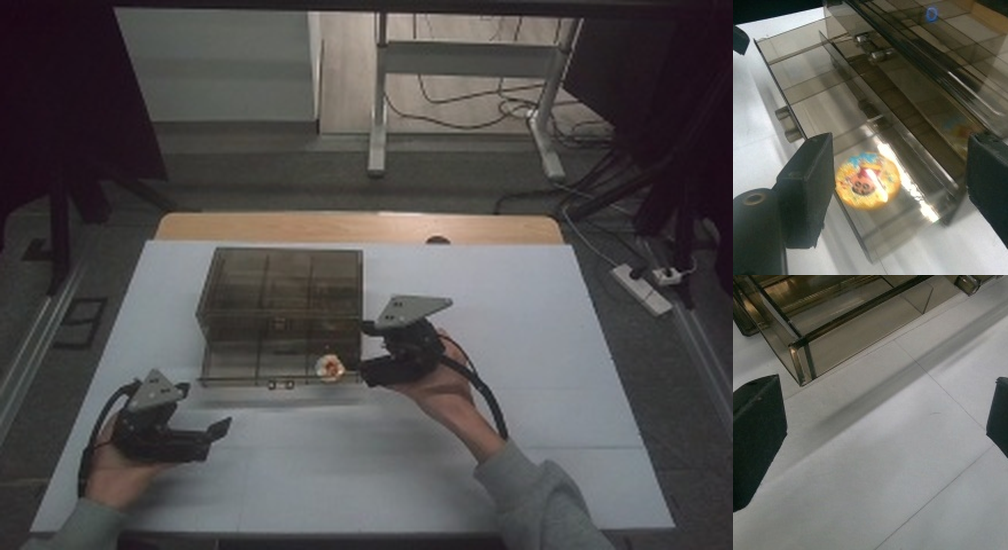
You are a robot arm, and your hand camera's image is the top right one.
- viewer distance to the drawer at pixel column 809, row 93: 225 millimeters.
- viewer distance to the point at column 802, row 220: 73 millimeters.
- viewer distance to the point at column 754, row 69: 313 millimeters.
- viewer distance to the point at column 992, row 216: 82 millimeters.
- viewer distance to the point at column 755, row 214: 62 millimeters.
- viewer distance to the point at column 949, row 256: 169 millimeters.
